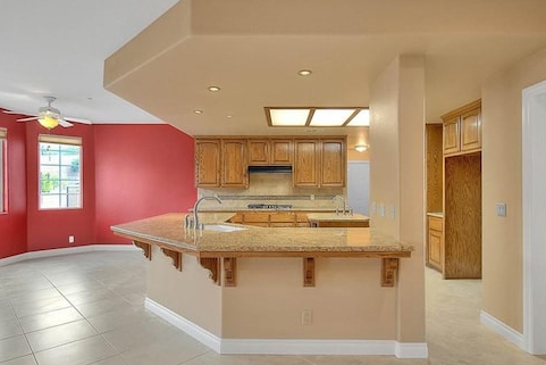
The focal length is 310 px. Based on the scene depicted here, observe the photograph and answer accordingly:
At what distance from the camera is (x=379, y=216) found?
2.74 metres

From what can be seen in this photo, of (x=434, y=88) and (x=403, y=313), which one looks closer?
(x=403, y=313)

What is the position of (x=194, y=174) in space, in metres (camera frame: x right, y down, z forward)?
(-1.56, -0.16, 6.36)

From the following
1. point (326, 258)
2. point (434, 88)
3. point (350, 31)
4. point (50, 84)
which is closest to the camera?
point (350, 31)

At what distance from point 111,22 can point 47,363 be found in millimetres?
2652

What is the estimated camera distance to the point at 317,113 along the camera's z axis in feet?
13.7

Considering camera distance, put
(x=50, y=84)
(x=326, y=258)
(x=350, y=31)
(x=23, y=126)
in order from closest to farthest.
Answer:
(x=350, y=31) → (x=326, y=258) → (x=50, y=84) → (x=23, y=126)

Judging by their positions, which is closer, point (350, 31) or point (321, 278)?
point (350, 31)

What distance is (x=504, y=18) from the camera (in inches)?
80.5

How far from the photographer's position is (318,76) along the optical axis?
2.78m

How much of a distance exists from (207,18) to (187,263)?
202 centimetres

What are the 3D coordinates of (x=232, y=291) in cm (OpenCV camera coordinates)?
(-32, 88, 253)

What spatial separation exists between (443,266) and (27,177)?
714 cm

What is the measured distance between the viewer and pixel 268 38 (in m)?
2.11

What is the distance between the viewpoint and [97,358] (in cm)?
245

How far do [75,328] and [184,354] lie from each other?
1260 millimetres

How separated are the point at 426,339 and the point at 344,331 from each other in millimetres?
783

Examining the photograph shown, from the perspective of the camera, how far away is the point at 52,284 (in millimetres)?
4379

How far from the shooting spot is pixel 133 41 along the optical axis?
274 cm

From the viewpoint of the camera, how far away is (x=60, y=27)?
104 inches

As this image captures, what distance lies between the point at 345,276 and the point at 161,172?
5081mm

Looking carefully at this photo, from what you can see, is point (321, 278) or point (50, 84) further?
point (50, 84)

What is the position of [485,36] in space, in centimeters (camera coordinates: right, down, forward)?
(146, -100, 209)
